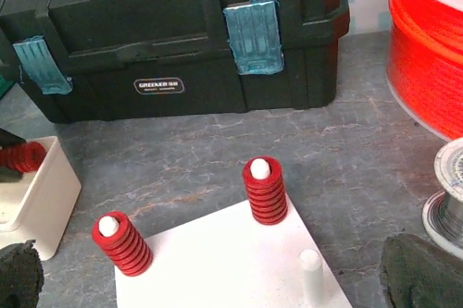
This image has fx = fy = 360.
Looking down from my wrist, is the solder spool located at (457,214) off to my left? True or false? false
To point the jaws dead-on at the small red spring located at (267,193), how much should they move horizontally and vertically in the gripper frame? The sideways and vertical offset from the gripper's axis to the small red spring located at (267,193) is 1.9in right and 3.3in down.
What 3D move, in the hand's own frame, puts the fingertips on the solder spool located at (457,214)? In gripper coordinates, the offset from the fingertips to the solder spool located at (457,214) is 6.8in right, 3.3in down and 4.8in forward.
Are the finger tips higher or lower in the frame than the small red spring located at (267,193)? The finger tips are lower in the frame.
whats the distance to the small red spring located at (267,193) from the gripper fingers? The straight-line distance between the gripper tips and the small red spring located at (267,193) is 6.9in.
